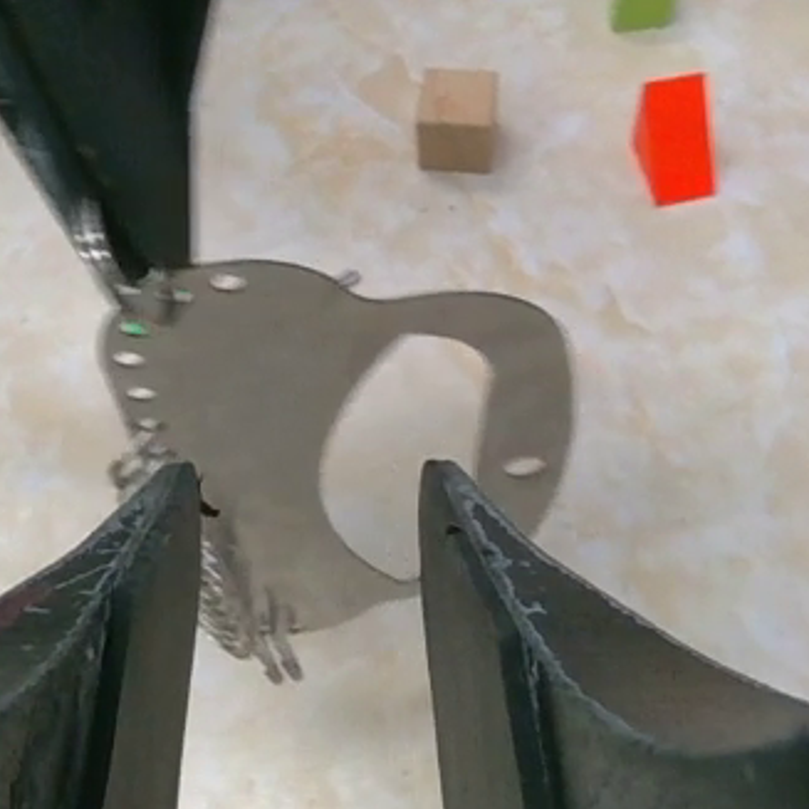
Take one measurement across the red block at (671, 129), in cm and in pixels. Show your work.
Actual size ≈ 4.7 cm
Endpoints: (665, 80), (680, 200)
Size in the image = √((680 − 665)² + (200 − 80)²) = 121 px
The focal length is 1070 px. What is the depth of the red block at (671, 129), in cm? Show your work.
Depth = focal length × actual size / size in the image = 1070 × 4.7 / 121 = 41.6 cm
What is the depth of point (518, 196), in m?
0.436
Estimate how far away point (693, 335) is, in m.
0.395
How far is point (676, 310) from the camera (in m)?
0.402
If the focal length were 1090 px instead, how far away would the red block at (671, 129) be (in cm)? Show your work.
Depth = focal length × actual size / size in the image = 1090 × 4.7 / 121 = 42.3 cm
